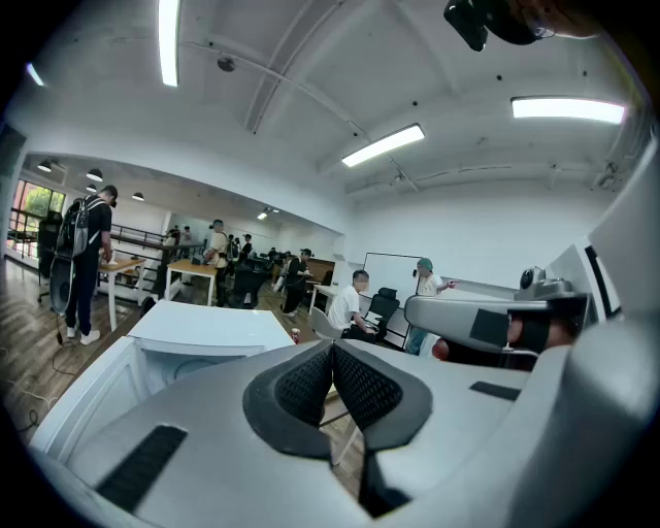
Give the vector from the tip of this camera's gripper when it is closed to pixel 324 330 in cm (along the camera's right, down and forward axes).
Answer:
(-7.9, 69.3, 152.0)

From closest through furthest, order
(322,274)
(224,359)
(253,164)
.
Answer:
(224,359) → (253,164) → (322,274)

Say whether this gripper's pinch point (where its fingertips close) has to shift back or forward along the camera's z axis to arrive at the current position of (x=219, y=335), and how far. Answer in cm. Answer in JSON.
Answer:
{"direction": "forward", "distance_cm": 24.0}

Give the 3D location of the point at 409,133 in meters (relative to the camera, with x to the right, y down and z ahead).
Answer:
(0.848, -1.390, 1.280)

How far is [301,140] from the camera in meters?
2.484

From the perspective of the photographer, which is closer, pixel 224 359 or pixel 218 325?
pixel 218 325

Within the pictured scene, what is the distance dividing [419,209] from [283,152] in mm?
2898

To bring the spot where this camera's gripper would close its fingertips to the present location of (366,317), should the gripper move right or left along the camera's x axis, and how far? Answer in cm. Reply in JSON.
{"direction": "right", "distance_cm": 57.8}

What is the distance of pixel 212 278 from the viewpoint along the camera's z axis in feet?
7.030

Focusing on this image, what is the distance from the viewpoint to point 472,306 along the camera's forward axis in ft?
0.250

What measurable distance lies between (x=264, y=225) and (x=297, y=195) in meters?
2.971

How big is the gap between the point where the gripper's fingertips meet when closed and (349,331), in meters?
1.837

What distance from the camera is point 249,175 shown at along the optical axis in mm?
2399

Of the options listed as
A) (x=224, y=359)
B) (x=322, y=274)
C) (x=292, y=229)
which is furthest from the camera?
(x=292, y=229)

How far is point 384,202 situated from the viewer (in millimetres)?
3299

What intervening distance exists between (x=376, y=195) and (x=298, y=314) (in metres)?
3.402

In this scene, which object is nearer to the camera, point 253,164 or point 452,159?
point 452,159

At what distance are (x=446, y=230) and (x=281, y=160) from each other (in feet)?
10.804

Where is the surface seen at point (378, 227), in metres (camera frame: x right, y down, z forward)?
(1.052, -0.775, 3.278)

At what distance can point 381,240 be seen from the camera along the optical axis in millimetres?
3172

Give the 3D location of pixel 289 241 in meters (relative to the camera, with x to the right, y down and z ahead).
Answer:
(-1.692, -0.855, 6.197)

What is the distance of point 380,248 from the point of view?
3.158 metres

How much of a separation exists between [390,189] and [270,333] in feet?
11.661

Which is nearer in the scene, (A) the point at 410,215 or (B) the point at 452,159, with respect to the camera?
(B) the point at 452,159

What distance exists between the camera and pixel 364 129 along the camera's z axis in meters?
1.862

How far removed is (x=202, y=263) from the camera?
2.591 m

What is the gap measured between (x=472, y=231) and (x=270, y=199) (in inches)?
137.05
